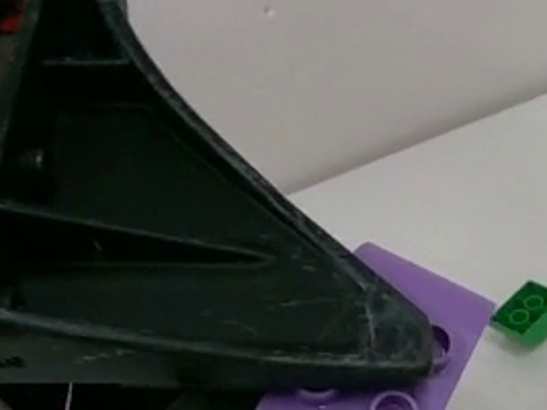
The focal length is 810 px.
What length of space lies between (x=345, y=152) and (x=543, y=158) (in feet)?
0.63

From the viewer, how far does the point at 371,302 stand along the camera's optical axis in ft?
0.49

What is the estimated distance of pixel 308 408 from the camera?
148 millimetres

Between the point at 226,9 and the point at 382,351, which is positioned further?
the point at 226,9

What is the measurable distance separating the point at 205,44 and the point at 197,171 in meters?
0.56

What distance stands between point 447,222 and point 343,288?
53.0 centimetres

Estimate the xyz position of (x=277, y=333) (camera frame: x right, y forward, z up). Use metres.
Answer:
(0.001, 0.146, -0.023)

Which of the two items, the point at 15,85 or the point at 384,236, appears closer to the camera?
the point at 15,85

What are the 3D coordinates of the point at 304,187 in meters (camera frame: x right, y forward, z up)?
(0.032, 0.797, 0.016)

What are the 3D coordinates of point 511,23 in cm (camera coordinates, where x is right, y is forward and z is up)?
(22.4, 75.8, 17.1)

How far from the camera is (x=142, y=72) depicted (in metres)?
0.17

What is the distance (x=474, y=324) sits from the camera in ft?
0.52

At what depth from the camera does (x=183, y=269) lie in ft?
0.51

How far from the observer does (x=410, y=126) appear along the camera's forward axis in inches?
31.06

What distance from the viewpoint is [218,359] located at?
14.1 centimetres

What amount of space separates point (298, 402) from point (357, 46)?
0.62 meters

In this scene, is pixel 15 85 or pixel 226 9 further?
pixel 226 9

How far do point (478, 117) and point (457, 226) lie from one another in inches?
7.26

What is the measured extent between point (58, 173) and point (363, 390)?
0.07 metres

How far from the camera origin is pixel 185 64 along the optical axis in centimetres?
71.9

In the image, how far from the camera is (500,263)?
1.964 ft
